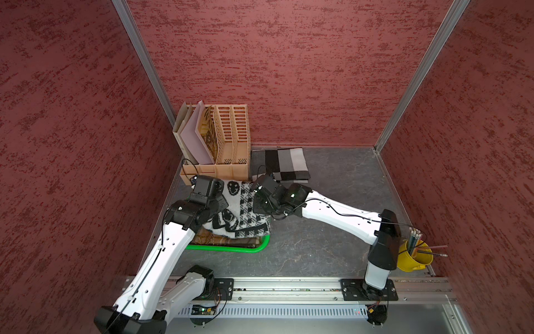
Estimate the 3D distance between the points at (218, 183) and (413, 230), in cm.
70.7
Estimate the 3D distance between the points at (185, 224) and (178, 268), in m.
0.464
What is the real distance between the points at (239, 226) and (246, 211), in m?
0.062
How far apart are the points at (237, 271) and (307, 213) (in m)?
0.473
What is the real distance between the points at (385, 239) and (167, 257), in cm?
46.8
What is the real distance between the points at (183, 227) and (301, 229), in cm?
57.7
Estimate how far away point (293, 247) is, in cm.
86.2
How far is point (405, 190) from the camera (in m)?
1.027
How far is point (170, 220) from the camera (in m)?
0.474
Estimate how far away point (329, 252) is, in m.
0.847
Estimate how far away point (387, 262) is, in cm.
46.2
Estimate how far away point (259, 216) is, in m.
0.720
